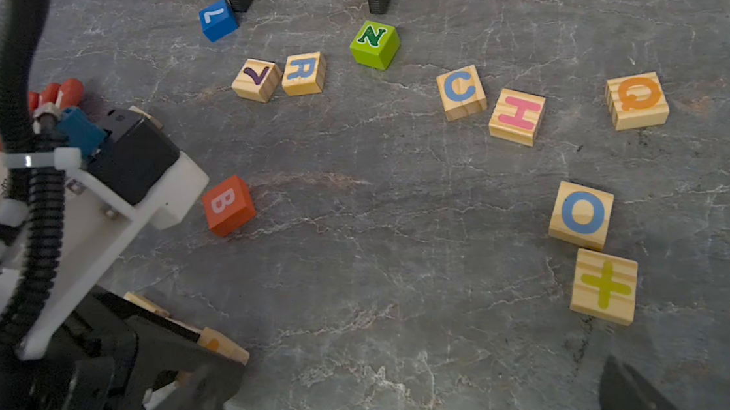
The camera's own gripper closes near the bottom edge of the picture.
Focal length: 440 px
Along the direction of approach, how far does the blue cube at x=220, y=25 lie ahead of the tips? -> 35.4 centimetres
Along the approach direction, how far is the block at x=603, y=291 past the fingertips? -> 11.1 centimetres
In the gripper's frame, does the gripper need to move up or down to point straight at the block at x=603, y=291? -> down
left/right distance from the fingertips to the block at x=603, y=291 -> right by 10.0 centimetres
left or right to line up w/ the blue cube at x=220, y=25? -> left
